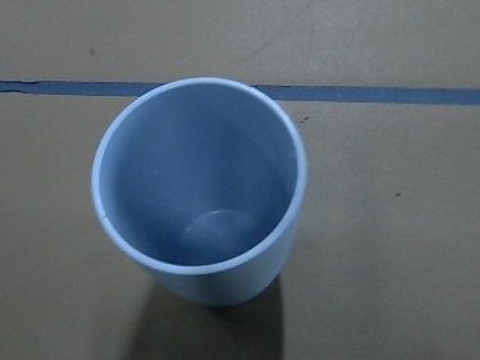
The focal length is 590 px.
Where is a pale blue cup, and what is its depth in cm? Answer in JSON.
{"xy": [199, 167], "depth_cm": 28.3}
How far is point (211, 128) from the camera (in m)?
0.26
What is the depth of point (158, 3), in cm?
39.2
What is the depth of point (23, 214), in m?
0.34
